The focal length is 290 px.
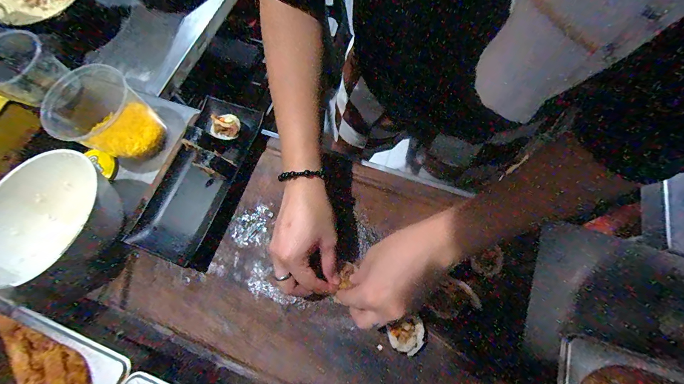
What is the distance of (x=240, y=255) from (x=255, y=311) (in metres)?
0.072

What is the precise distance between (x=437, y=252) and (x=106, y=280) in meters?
0.380

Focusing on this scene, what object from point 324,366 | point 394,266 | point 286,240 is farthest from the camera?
point 324,366

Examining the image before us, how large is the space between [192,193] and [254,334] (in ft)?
0.653

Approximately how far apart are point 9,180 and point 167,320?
0.927 feet

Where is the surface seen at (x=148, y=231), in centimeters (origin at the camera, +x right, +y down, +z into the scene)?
(-24.5, 5.0, 36.8)

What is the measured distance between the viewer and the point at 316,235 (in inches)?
11.76

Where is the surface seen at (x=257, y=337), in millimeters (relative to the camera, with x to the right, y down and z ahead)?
(-100, 174, 345)

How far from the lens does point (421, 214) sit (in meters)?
0.371

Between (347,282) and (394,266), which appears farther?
(347,282)

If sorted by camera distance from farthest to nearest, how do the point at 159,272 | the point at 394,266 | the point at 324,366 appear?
the point at 159,272 > the point at 324,366 > the point at 394,266

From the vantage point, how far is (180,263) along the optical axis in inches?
14.71

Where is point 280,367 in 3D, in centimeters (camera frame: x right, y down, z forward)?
(-7.0, 19.9, 33.0)

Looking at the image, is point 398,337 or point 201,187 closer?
point 398,337

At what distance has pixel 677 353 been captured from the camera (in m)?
0.308

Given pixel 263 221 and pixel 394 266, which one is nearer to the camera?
pixel 394 266

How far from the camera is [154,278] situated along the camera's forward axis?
0.367 metres

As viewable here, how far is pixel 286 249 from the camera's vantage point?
0.290 metres

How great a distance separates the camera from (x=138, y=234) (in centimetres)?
36.3

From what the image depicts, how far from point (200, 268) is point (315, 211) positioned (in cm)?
18.8

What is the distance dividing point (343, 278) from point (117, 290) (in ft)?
0.895

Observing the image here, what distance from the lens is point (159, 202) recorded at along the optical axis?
378 mm

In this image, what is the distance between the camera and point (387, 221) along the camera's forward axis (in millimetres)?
380
